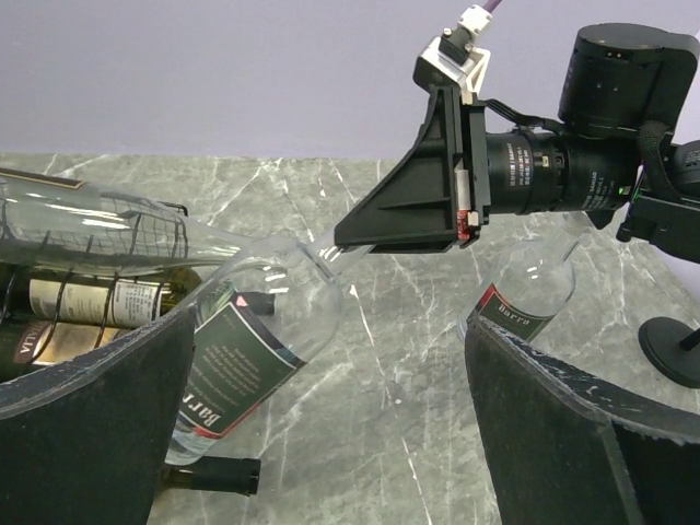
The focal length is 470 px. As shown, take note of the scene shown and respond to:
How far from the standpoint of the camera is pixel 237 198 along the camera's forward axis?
70.9 centimetres

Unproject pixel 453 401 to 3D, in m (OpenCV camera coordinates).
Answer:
(0.124, 0.168, 0.566)

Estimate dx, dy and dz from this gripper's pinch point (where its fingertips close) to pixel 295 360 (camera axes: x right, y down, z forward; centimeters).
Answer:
(-2.9, 4.5, 15.9)

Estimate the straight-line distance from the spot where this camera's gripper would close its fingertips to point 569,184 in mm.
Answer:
238

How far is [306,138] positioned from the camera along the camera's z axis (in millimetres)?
787

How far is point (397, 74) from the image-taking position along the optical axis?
0.74 meters

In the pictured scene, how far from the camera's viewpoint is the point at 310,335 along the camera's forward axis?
12.26 inches

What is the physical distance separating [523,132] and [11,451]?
329 mm

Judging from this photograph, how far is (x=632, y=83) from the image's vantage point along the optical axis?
27.7 cm

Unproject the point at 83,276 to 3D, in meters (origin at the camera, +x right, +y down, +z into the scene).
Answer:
(-0.260, 0.013, 0.458)

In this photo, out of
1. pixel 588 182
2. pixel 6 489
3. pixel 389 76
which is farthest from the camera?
pixel 389 76

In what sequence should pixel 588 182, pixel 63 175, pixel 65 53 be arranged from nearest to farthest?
pixel 588 182
pixel 65 53
pixel 63 175

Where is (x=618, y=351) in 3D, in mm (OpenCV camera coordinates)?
(390, 129, 681)

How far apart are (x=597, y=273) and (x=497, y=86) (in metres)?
0.36

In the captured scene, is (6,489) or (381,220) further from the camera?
(381,220)

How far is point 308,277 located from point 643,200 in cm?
21.6

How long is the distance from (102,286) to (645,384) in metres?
0.70

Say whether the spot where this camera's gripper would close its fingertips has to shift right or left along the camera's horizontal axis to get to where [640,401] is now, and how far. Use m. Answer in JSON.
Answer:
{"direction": "right", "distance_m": 0.057}

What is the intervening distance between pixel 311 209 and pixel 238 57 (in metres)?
0.24

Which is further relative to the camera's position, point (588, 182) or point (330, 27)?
point (330, 27)

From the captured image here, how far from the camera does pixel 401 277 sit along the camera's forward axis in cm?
68.1

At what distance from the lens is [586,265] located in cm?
79.5

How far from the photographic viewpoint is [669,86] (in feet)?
0.90

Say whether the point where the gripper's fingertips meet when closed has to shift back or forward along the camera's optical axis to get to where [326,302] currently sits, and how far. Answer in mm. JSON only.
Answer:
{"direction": "forward", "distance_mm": 170}

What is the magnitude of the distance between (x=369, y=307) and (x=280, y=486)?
0.824ft

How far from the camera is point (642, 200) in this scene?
29.1 cm

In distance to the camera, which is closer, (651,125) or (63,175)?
(651,125)
